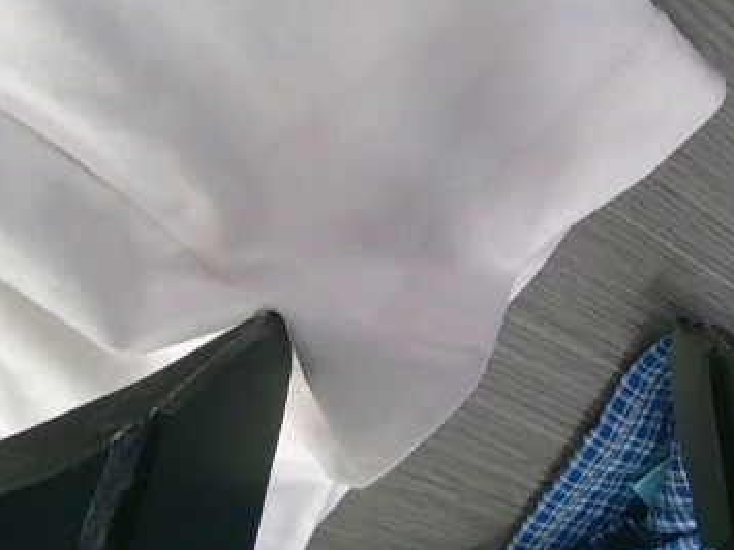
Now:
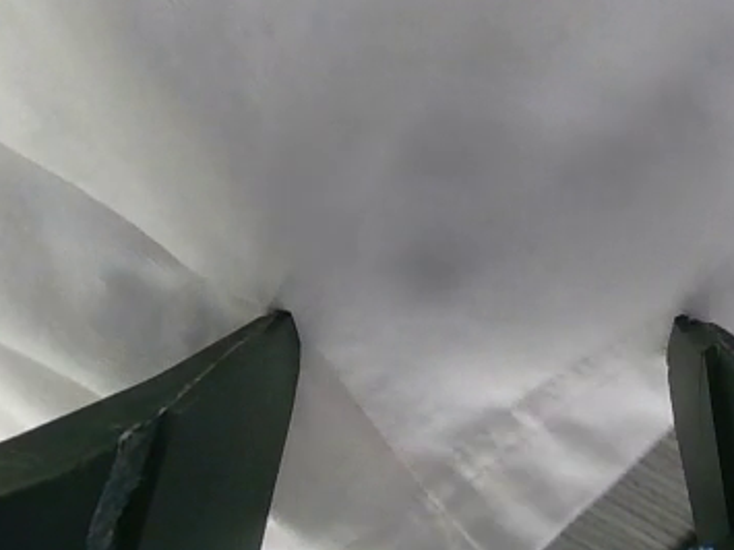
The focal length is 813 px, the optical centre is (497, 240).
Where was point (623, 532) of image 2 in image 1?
[523, 428]
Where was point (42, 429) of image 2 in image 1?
on the gripper
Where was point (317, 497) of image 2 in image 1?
hidden
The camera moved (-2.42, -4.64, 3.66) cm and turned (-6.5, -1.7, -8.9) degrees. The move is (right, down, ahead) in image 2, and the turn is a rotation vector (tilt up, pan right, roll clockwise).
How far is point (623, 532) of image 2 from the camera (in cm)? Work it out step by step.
In image 1: (523, 428)
Lens distortion: small
Corrected for the turn = (523, 428) rotated by (6.5, 1.7, 8.9) degrees = (525, 337)
Shift in y = 337 - 532 = -195 px
Pixels from centre = 337 - 240 = 97 px
Depth = (focal length × move down - pixels from centre × move ahead) / shift = (813 × (-4.64) - 97 × 3.66) / (-195) = (-3772.32 - 355.02) / (-195) = -4127.34 / (-195) = 21.2 cm
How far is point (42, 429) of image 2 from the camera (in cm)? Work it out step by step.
In image 1: it moves with the camera, so can't triangulate
Depth ≈ 9.1 cm
